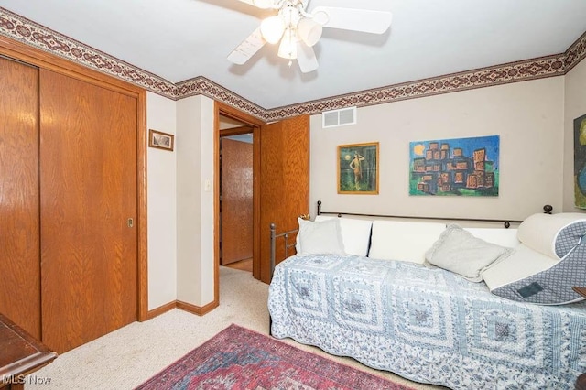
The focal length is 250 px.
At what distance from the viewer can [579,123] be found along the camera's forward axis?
1.86m

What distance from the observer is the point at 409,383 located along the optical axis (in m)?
1.62

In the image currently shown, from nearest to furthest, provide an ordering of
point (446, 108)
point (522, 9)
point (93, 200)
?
point (522, 9) < point (93, 200) < point (446, 108)

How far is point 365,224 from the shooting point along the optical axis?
2582 millimetres

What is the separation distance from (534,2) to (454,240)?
162cm

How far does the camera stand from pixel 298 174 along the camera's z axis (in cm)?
308

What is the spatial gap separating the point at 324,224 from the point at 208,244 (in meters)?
1.23

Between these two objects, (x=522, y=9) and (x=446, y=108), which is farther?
(x=446, y=108)

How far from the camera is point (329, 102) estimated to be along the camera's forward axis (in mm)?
3051

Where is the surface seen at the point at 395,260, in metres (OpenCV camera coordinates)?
(0.93, 0.59, 2.24)

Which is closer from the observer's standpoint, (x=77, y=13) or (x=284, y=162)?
(x=77, y=13)

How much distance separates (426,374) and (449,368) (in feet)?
0.48

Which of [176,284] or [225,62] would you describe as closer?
[225,62]

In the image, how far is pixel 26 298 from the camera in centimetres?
173

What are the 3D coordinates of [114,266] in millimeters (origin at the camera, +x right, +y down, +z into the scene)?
(-1596, 644, 2211)

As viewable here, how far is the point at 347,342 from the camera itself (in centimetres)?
180

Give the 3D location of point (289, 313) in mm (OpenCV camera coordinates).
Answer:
(-26, 979, 2037)

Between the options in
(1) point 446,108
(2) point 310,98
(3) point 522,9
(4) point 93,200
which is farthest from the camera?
(2) point 310,98

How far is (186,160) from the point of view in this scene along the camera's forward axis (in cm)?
259

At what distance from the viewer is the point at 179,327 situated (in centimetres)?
227

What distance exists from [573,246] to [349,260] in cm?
136

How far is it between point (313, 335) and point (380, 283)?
69 cm

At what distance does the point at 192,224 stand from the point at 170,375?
130cm
